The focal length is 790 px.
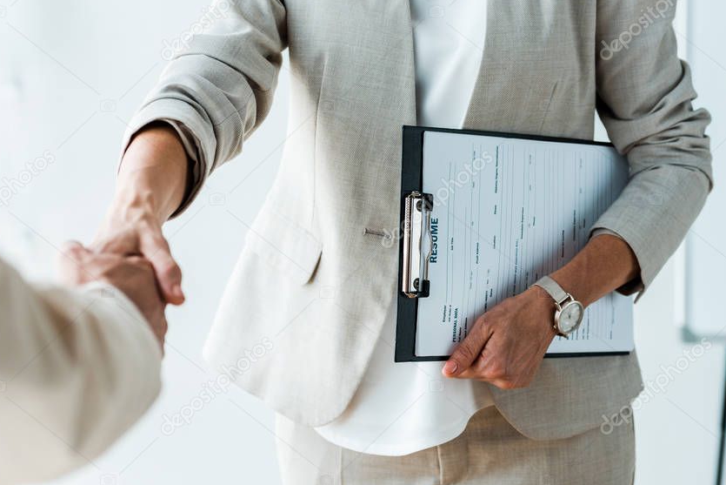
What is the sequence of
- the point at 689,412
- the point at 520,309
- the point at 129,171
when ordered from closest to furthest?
the point at 129,171 → the point at 520,309 → the point at 689,412

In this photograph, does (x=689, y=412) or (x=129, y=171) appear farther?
(x=689, y=412)

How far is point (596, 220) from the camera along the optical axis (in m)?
0.94

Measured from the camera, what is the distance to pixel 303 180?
0.97m

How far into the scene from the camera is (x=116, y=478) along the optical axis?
79.6 inches

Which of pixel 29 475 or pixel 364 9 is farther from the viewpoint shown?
pixel 364 9

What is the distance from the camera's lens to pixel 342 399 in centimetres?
93

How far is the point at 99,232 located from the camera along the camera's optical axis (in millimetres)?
595

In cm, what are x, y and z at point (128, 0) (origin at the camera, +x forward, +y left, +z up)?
(186, 55, 56)

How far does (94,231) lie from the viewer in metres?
1.90

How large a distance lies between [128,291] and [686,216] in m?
0.70

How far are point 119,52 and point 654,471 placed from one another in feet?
6.07

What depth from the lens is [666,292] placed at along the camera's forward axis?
215 centimetres

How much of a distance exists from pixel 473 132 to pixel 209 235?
1240 mm

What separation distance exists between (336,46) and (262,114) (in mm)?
128

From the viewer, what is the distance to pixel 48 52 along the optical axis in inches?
73.4

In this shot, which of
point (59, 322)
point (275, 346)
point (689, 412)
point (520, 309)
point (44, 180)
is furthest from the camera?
point (689, 412)

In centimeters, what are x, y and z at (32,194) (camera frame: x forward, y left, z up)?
(189, 78, 11)

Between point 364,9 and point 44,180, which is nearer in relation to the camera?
point 364,9

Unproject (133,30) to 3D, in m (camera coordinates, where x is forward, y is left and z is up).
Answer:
(1.87, 0.54, 0.49)

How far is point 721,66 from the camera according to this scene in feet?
6.39

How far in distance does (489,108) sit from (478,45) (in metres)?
0.07

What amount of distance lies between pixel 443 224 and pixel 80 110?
135 centimetres
